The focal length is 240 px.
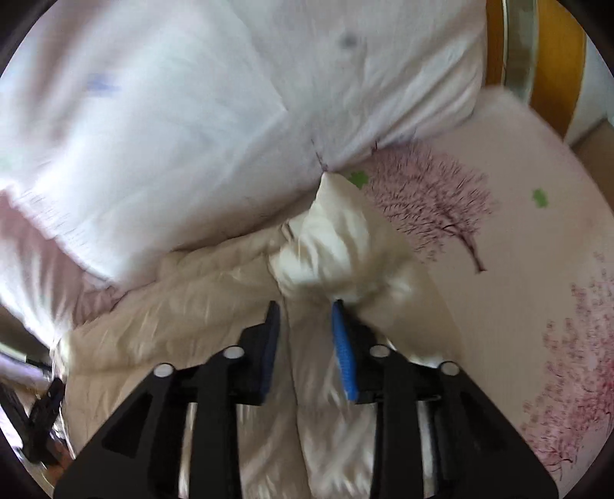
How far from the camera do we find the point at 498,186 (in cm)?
15.8

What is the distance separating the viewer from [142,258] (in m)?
0.202

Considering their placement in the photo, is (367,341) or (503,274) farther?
(503,274)

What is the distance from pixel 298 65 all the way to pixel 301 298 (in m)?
0.141

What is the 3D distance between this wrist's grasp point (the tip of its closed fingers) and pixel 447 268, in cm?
10.6

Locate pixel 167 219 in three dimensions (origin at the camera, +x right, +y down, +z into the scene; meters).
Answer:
(-0.117, -0.025, 0.171)

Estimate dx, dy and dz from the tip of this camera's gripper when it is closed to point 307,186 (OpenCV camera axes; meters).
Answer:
(-0.001, -0.091, 0.073)

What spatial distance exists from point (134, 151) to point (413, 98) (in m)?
0.216

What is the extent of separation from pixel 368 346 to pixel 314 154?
5.59 inches

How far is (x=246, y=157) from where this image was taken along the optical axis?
5.77 inches

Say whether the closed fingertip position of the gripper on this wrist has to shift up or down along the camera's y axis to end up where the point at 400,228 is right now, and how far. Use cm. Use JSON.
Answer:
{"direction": "up", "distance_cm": 5.3}

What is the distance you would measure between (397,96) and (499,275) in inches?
6.24

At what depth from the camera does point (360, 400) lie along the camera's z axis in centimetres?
6.6

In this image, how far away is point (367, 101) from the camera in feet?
0.465

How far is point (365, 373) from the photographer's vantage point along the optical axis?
0.072 m

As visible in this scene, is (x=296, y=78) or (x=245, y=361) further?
(x=296, y=78)

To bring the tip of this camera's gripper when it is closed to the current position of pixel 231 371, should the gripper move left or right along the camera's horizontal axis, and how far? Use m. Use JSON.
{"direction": "left", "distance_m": 0.027}

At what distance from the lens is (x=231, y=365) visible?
0.072 metres

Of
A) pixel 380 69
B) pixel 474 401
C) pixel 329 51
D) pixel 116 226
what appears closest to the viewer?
pixel 474 401

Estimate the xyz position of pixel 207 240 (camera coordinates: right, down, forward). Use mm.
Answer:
(-92, -8, 206)

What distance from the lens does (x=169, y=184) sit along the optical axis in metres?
0.144

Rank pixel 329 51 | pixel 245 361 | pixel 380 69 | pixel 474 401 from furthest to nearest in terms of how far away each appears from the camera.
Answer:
pixel 380 69, pixel 329 51, pixel 245 361, pixel 474 401

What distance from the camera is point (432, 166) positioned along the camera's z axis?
0.190 metres

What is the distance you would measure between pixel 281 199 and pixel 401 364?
6.44 inches

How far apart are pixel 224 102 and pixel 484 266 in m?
0.205

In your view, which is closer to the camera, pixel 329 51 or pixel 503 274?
pixel 329 51

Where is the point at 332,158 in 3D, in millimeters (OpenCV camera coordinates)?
(21, -75, 186)
